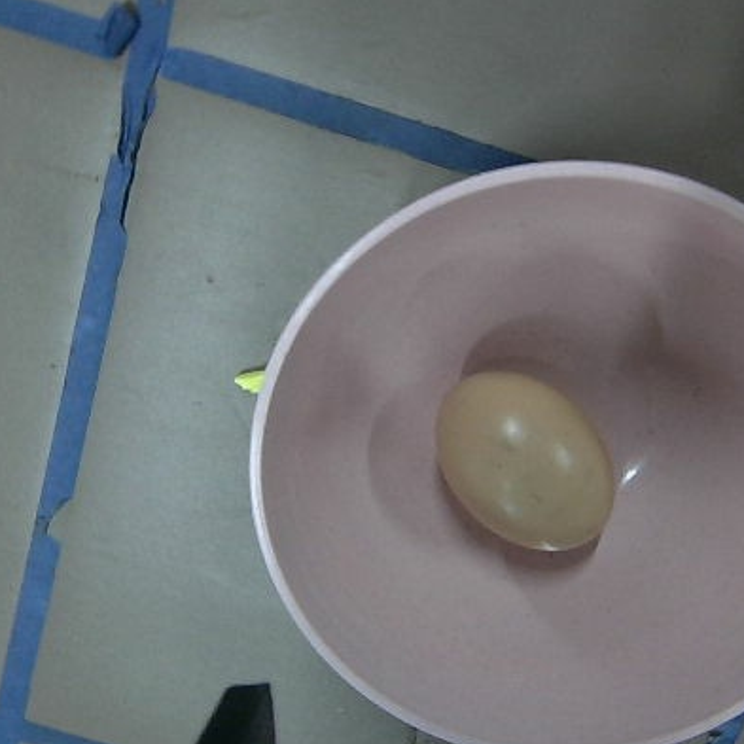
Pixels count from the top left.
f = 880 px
- Tell me the horizontal and vertical moves to align the end effector with the pink bowl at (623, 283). Give it in inches. Answer in a sentence.
- You'd go 1.2 inches to the right and 3.1 inches up.
- how far r the fingers from the egg
Give it in inches. Answer in a sentence.
- The gap is 3.4 inches.
